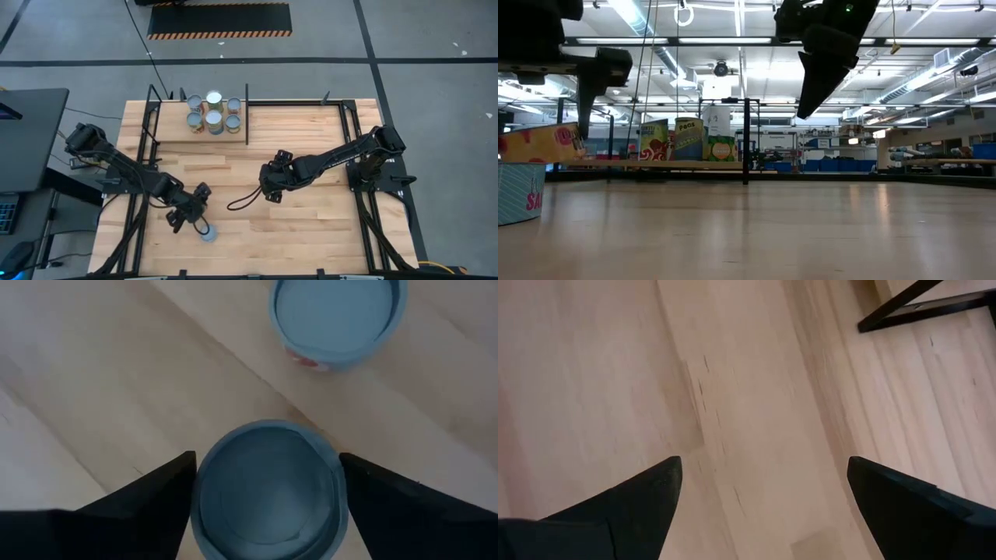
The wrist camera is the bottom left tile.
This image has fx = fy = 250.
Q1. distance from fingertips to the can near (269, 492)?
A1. 0.4 in

